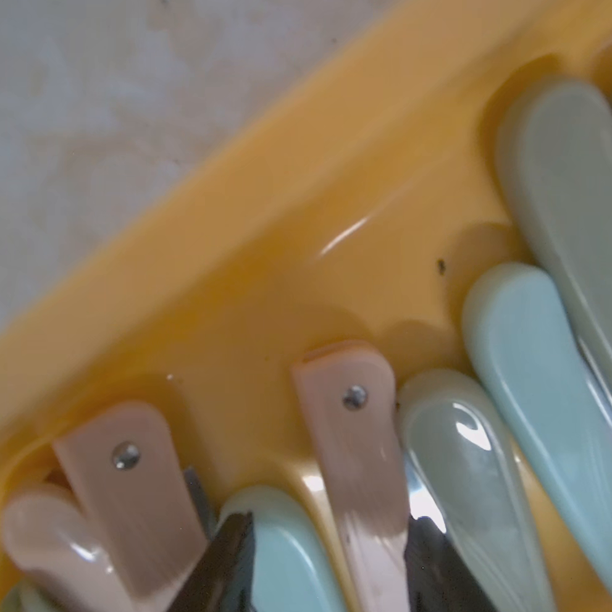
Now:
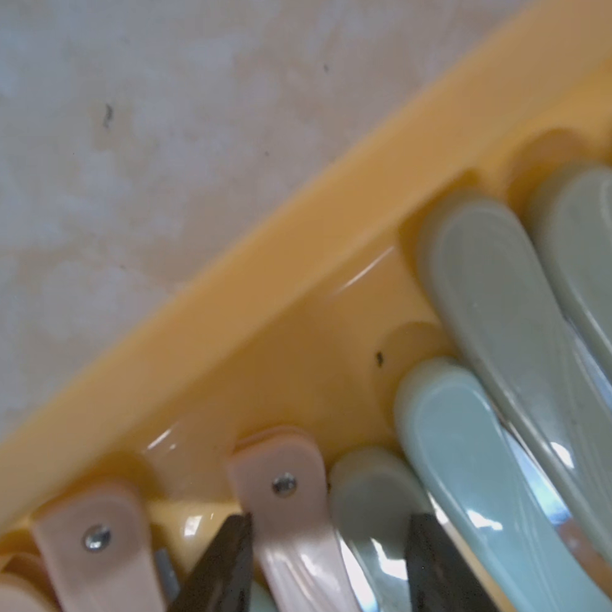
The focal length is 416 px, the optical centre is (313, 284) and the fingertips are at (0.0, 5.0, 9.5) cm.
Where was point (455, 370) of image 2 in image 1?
[529, 272]
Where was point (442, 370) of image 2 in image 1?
[515, 274]
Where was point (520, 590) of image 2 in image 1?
[576, 503]
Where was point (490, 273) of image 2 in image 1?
[568, 165]
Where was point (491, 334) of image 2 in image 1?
[568, 232]
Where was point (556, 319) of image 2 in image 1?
out of view
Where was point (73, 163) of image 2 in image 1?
[126, 44]
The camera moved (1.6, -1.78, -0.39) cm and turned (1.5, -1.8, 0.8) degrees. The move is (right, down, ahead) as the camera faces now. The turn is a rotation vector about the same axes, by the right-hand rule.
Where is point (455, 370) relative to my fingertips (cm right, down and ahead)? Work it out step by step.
Same point in image 1: (529, 272)
Lens distortion: small
Without the rotation = (529, 272) rotated by (-1.5, 1.8, -0.8) degrees = (546, 280)
Disparity in x = 546 - 455 = 91 px
Pixels from centre = 546 - 313 = 233 px
Depth = (focal length · move right - pixels from centre · move ahead) / disparity = (416 · 1.6 - 233 · (-0.39)) / 91 = (665.6 - (-90.87)) / 91 = 756.47 / 91 = 8.3 cm
Right of the camera = (x - centre x) · depth / focal length = (455 - 313) · 8.3 / 416 = 2.8 cm
Down from the camera = (y - centre y) · depth / focal length = (370 - 284) · 8.3 / 416 = 1.7 cm
From the fingertips = (right, down, depth) - fingertips = (2.8, 1.7, 8.3) - (0.0, 5.0, 9.5) = (2.8, -3.3, -1.2) cm
Would closing now pinch that exact spot? no
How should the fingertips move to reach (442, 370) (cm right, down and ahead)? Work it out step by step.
Same point in image 1: (515, 274)
Lens distortion: small
Without the rotation = (515, 274) rotated by (-1.5, 1.8, -0.8) degrees = (531, 282)
Disparity in x = 531 - 442 = 89 px
Pixels from centre = 531 - 313 = 218 px
Depth = (focal length · move right - pixels from centre · move ahead) / disparity = (416 · 1.6 - 218 · (-0.39)) / 89 = (665.6 - (-85.02)) / 89 = 750.62 / 89 = 8.4 cm
Right of the camera = (x - centre x) · depth / focal length = (442 - 313) · 8.4 / 416 = 2.6 cm
Down from the camera = (y - centre y) · depth / focal length = (370 - 284) · 8.4 / 416 = 1.7 cm
From the fingertips = (right, down, depth) - fingertips = (2.6, 1.7, 8.4) - (0.0, 5.0, 9.5) = (2.6, -3.3, -1.1) cm
Would closing now pinch that exact spot? no
